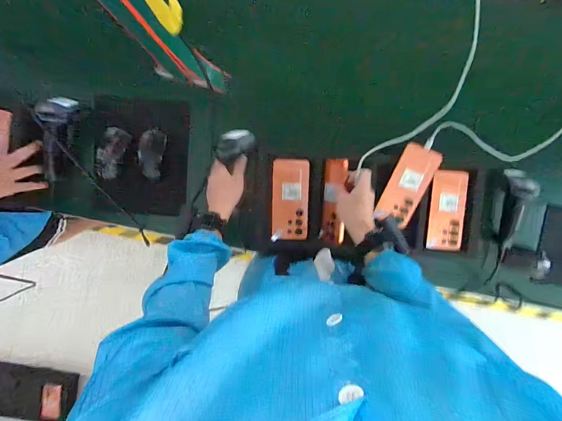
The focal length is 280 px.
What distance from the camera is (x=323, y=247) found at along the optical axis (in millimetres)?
609

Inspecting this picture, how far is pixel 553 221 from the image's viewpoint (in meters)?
0.745

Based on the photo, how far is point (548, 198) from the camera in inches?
29.05

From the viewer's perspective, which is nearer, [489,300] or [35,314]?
[489,300]

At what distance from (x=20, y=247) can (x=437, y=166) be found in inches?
38.12

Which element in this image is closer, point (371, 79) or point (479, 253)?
point (371, 79)

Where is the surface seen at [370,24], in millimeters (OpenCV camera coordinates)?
(149, -311, 463)

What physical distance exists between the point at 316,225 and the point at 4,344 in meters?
1.759

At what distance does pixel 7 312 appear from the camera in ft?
4.714

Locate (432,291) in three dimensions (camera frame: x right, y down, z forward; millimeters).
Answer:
(236, 126, 442)

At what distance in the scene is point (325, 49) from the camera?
512 mm

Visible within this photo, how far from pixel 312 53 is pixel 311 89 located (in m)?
0.063

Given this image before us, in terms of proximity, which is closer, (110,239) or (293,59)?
(293,59)

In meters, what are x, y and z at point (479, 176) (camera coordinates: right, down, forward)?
(0.472, -0.080, 0.663)

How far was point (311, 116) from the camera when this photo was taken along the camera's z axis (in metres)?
0.573

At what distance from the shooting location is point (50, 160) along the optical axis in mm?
593

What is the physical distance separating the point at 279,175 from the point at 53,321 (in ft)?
5.617

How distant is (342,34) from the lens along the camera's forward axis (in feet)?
1.606

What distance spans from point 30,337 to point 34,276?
1.041 ft

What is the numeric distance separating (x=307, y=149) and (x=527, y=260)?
0.598m

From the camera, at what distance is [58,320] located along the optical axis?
1614mm

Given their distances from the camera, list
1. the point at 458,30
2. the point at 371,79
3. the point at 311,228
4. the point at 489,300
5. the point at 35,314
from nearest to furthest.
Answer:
the point at 458,30
the point at 371,79
the point at 311,228
the point at 489,300
the point at 35,314

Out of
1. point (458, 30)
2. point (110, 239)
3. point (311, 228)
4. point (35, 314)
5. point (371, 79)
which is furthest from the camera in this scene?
point (35, 314)
